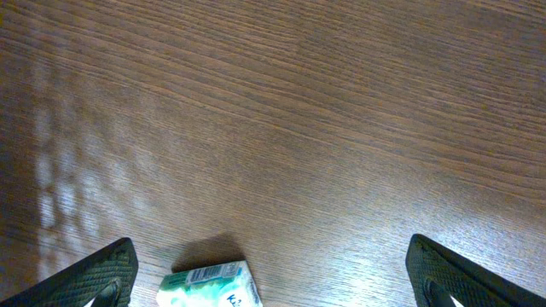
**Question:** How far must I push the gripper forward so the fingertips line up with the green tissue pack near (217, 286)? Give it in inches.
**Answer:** 2.9 in.

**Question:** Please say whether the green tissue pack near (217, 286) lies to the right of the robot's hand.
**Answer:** No.

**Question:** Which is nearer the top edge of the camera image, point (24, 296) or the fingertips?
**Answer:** The fingertips.

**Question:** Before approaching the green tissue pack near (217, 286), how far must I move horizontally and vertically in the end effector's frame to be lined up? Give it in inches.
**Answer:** Left: 1.7 in; down: 4.4 in.

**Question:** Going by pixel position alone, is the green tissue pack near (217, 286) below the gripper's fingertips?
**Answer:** Yes.

